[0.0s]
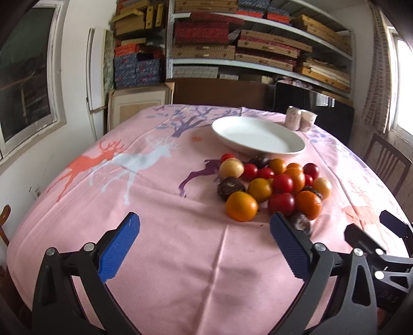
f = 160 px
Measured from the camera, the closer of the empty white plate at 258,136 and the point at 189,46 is the empty white plate at 258,136.
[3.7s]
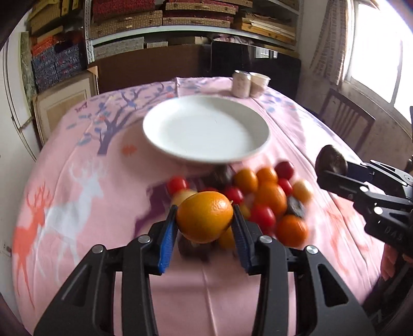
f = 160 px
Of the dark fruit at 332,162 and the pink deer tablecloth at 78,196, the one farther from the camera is the pink deer tablecloth.
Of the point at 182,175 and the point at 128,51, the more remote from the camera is the point at 128,51.
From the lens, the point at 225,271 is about 0.152m away.
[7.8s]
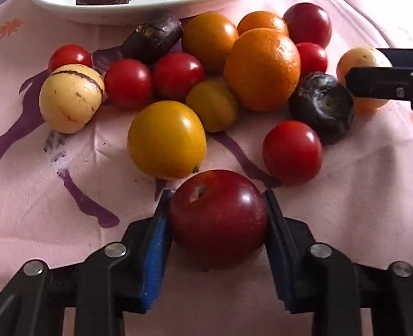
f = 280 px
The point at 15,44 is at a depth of 0.194m.
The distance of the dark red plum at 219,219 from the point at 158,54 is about 0.107m.
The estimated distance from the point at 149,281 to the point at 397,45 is 0.278m.
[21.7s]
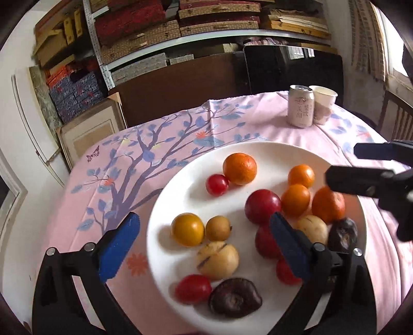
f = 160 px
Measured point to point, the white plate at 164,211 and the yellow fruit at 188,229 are 0.049m apart.
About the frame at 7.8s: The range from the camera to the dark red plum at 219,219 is 0.098m.
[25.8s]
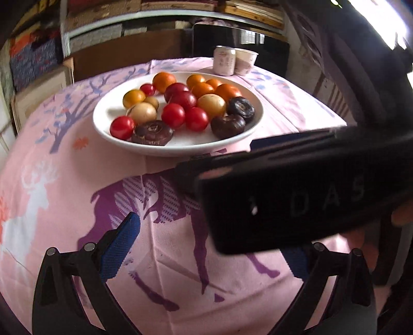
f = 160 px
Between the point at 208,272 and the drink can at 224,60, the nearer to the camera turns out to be the point at 208,272.
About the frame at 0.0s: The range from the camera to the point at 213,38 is 0.927m.
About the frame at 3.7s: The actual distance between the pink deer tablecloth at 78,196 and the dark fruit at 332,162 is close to 0.351m.
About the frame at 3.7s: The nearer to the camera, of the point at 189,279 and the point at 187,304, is the point at 187,304.
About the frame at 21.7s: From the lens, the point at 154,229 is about 0.162m away.
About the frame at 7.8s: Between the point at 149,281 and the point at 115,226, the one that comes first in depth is the point at 149,281.
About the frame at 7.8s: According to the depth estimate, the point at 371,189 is 0.134m from the camera.
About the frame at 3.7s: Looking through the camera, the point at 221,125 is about 0.349m away.
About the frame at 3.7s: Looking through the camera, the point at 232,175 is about 0.218m away.
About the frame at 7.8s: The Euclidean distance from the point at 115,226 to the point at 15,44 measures 0.203m.
